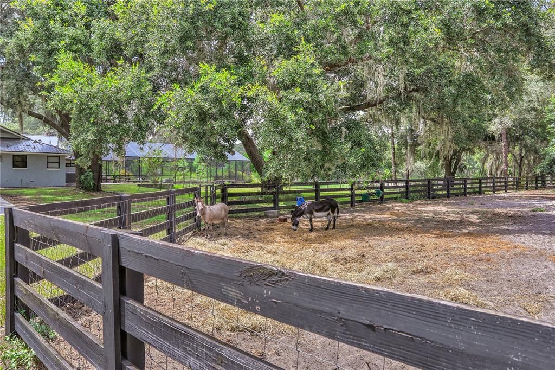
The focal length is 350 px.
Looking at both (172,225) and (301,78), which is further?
(301,78)

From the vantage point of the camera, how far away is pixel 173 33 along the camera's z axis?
1037cm

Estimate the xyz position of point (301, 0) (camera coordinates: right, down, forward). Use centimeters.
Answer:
(81, -634, 1210)

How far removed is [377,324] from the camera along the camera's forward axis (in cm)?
101

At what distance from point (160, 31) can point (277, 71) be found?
387cm

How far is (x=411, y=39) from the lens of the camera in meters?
9.56

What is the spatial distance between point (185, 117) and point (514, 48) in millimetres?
9567

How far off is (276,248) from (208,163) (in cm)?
492

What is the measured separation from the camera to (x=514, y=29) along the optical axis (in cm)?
977

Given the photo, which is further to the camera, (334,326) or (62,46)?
(62,46)

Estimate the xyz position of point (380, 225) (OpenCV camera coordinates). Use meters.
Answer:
(3.11, 1.22, 10.63)

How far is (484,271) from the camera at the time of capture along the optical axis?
5742 mm

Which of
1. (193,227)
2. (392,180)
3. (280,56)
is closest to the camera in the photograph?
(193,227)

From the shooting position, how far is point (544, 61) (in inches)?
395

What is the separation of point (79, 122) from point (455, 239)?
11.6 m

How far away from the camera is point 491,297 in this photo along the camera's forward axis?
4.60 m

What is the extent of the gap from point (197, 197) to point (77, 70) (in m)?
6.14

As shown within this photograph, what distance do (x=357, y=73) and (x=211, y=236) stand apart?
7.35 m

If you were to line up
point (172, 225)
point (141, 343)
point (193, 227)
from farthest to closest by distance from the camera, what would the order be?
point (193, 227) > point (172, 225) > point (141, 343)

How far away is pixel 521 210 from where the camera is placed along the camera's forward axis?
1413 centimetres

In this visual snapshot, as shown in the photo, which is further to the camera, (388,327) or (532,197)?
(532,197)

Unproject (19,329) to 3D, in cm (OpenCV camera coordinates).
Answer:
(-235, 131, 320)

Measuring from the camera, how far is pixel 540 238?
27.7 feet
